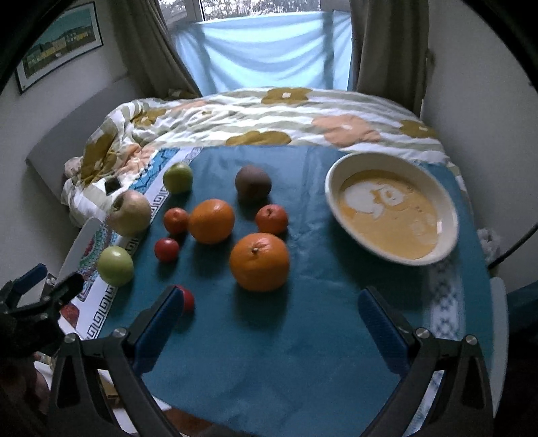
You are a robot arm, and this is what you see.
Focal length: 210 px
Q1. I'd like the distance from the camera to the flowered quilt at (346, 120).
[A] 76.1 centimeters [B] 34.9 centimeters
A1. [A] 76.1 centimeters

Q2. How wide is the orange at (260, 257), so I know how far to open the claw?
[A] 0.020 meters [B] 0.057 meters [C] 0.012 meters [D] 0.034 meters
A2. [B] 0.057 meters

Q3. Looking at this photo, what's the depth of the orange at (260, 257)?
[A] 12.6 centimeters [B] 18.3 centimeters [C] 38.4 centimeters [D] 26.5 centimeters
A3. [B] 18.3 centimeters

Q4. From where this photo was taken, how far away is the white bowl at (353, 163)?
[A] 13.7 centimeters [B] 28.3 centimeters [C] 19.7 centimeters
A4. [B] 28.3 centimeters

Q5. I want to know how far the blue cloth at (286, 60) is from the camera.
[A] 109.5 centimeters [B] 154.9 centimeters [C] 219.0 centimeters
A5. [A] 109.5 centimeters

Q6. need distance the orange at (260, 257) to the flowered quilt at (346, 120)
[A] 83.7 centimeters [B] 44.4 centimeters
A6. [A] 83.7 centimeters

